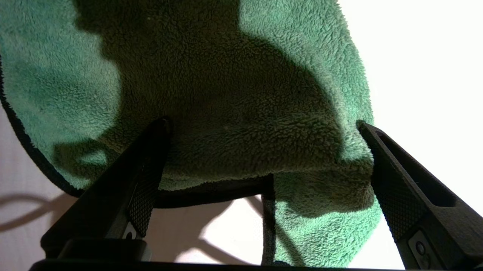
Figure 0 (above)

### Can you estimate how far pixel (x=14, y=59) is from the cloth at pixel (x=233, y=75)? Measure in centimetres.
10.9

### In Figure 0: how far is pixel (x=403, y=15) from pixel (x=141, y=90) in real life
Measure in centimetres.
14.2

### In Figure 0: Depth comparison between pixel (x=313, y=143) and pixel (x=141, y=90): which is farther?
pixel (x=141, y=90)

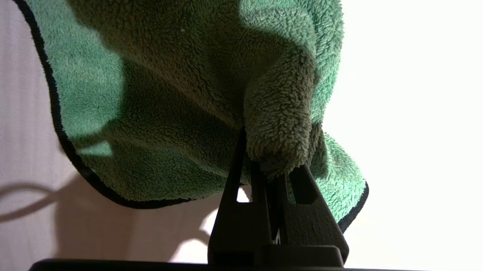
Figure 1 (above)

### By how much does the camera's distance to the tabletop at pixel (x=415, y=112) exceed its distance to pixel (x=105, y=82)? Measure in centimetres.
2.9

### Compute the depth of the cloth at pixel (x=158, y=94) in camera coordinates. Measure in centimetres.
12.9

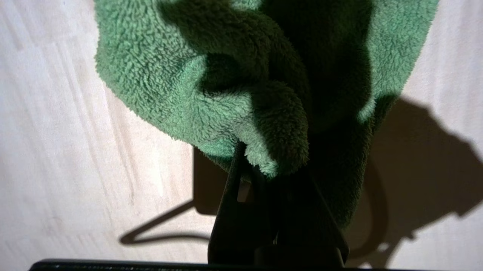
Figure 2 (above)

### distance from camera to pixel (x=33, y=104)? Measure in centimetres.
14.6

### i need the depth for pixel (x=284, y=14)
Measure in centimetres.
10.7

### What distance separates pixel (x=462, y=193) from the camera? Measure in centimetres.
13.9

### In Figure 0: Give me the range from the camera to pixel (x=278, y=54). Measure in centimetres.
11.3

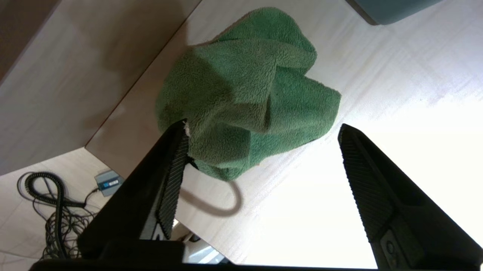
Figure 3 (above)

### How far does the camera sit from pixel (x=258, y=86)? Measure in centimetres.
19.5

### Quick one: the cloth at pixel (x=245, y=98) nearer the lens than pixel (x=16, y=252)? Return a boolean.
True

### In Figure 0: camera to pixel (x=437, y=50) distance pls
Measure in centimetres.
13.5

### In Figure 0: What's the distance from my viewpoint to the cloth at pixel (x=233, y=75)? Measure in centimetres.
11.9

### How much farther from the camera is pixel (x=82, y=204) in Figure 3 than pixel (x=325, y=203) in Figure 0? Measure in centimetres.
102.2

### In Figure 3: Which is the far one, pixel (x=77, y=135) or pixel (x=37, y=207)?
pixel (x=37, y=207)

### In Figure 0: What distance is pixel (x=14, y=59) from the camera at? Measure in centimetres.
12.0

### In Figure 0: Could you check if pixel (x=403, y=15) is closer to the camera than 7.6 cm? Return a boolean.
False

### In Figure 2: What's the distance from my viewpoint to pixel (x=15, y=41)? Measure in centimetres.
13.4

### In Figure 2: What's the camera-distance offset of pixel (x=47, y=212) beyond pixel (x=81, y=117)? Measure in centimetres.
2.7

